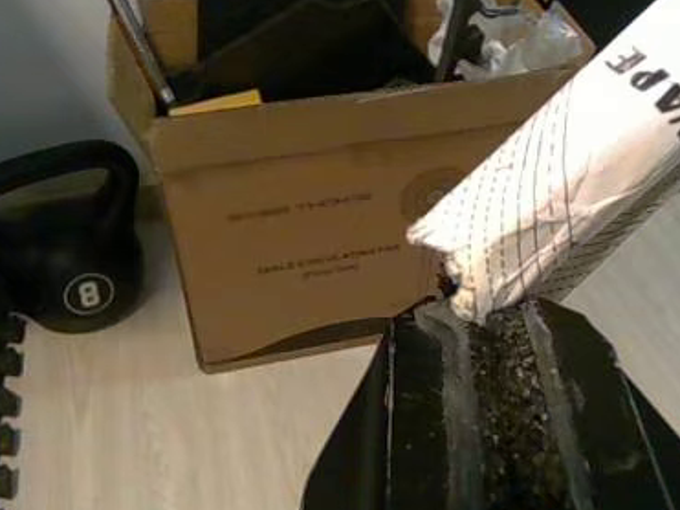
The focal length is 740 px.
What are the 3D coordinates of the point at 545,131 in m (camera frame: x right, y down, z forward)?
(0.027, -0.016, 0.096)

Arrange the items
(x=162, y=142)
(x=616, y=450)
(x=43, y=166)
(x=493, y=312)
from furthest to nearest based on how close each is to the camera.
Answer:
(x=43, y=166)
(x=162, y=142)
(x=493, y=312)
(x=616, y=450)

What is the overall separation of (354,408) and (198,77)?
0.754m

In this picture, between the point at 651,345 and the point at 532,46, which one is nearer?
the point at 532,46

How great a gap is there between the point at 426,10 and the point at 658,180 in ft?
2.621

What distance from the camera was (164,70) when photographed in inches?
33.41

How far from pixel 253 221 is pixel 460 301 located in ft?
2.294

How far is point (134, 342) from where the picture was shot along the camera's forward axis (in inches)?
38.31

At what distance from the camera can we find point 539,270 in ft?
0.301

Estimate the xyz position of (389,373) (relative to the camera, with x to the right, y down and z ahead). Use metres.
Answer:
(0.005, 0.012, 0.076)

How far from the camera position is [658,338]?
0.947 m

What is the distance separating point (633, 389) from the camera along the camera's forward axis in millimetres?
73

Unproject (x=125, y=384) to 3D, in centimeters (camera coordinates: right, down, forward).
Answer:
(-26.2, 15.8, 93.5)

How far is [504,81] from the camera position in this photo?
0.717m

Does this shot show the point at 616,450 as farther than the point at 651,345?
No

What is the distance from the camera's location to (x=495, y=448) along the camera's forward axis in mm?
69

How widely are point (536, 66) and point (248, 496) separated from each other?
0.552m

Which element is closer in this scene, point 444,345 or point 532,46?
point 444,345

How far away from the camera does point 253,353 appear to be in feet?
3.045

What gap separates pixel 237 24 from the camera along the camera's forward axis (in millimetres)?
816

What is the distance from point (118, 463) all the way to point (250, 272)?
0.883ft

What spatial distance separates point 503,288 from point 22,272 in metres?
0.920

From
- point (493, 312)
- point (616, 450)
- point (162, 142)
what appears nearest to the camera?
point (616, 450)
